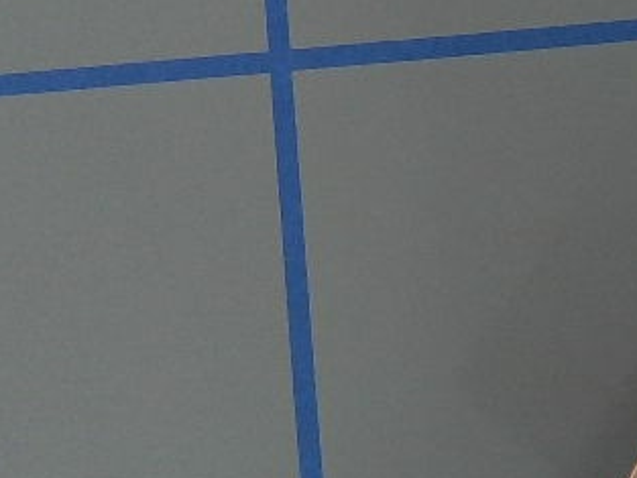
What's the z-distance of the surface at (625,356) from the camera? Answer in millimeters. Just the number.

418

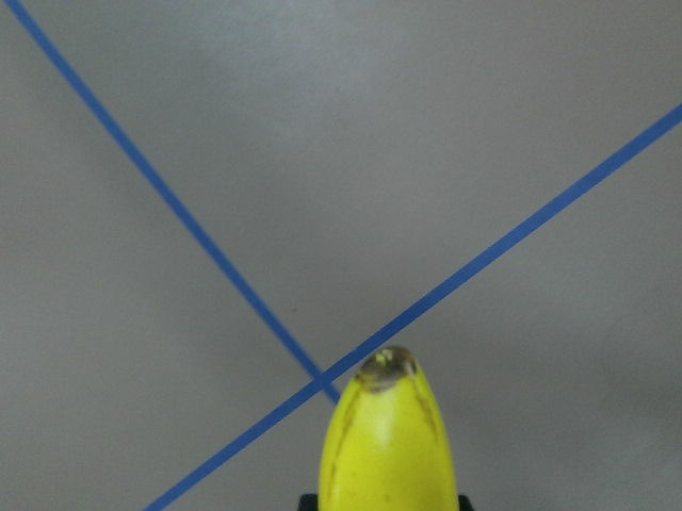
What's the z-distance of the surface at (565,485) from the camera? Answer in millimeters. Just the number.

373

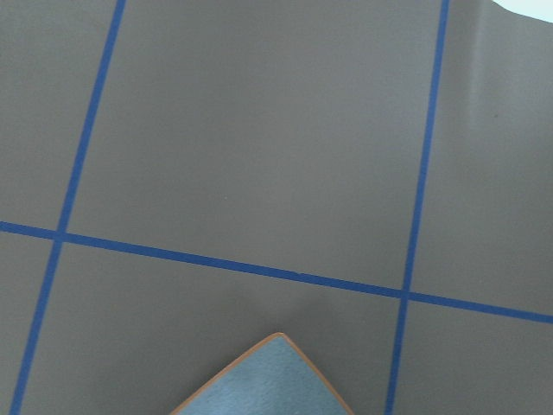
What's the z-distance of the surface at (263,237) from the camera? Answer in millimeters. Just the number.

469

